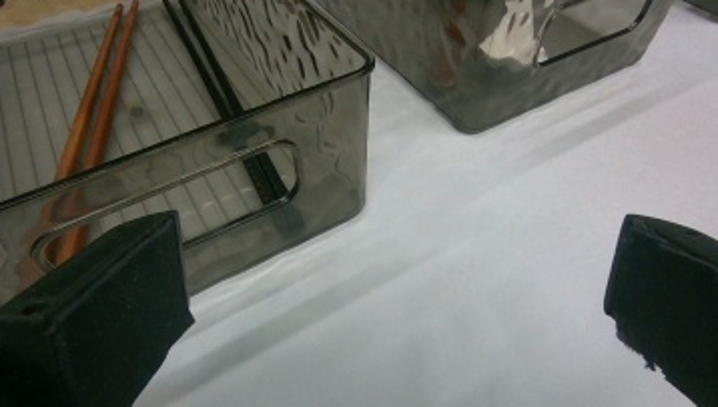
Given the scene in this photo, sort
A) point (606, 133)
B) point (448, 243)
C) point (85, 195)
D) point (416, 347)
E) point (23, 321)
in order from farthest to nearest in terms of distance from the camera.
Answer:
point (606, 133) > point (448, 243) > point (416, 347) > point (85, 195) > point (23, 321)

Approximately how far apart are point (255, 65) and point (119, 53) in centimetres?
9.2

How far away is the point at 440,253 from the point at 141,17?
0.281 m

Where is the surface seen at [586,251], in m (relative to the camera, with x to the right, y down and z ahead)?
(0.100, 0.021, 0.191)

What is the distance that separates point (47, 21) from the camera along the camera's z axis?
11.94 inches

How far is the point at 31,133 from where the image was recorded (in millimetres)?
237

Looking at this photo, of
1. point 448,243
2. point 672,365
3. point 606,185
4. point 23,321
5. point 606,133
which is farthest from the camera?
point 606,133

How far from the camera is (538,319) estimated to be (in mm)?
170

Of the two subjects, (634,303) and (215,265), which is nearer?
(634,303)

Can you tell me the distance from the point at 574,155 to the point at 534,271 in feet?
0.264

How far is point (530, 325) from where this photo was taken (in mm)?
169

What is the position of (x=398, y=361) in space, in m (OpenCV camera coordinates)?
(0.014, 0.059, 0.159)

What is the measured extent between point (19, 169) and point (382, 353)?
20.5cm

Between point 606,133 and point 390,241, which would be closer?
point 390,241

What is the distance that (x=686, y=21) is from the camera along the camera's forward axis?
0.319 m

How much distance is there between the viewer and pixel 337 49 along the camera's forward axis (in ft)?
0.548

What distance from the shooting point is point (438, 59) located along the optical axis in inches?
9.10

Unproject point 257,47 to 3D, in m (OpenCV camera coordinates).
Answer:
(-0.058, -0.090, 0.251)

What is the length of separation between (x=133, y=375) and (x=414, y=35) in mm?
220

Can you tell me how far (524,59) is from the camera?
215mm

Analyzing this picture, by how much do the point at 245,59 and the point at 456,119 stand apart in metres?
0.139

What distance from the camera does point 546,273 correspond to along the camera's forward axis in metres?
0.184

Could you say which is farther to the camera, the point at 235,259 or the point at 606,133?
the point at 606,133
